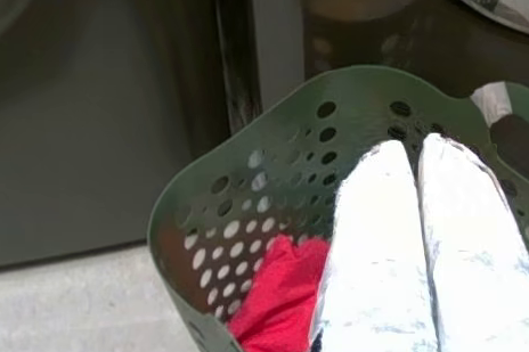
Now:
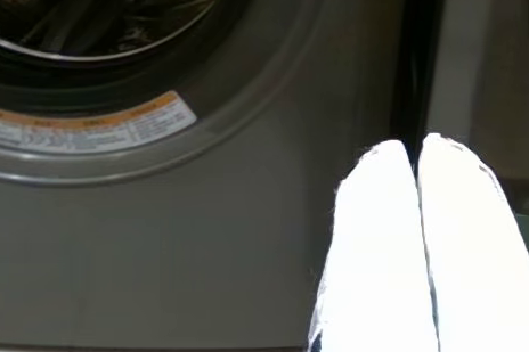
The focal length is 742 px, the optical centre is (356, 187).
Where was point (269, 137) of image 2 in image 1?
[62, 17]
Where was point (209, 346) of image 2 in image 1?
[69, 252]
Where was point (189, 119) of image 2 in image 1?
out of view
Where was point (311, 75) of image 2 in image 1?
out of view
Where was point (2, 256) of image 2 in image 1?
out of view
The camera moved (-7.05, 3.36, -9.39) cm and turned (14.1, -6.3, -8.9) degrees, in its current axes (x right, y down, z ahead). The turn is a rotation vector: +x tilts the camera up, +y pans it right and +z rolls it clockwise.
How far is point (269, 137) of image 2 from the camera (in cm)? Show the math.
Same point in image 1: (62, 17)
Lens distortion: small
Corrected for the turn = (62, 17) rotated by (-14.1, 6.3, 8.9) degrees = (174, 170)
Shift in x = 174 - 269 = -95 px
Pixels from centre = 174 - 356 = -182 px
Depth = (focal length * move right - pixels from centre * move ahead) / shift = (742 * (-7.05) - (-182) * (-9.39)) / (-95) = (-5231.1 - 1708.98) / (-95) = -6940.08 / (-95) = 73.1 cm
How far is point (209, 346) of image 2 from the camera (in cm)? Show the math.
Same point in image 1: (69, 252)
Lens distortion: small
Corrected for the turn = (69, 252) rotated by (-14.1, 6.3, 8.9) degrees = (128, 397)
Shift in x = 128 - 209 = -81 px
Pixels from centre = 128 - 356 = -228 px
Depth = (focal length * move right - pixels from centre * move ahead) / shift = (742 * (-7.05) - (-228) * (-9.39)) / (-81) = (-5231.1 - 2140.92) / (-81) = -7372.02 / (-81) = 91.0 cm
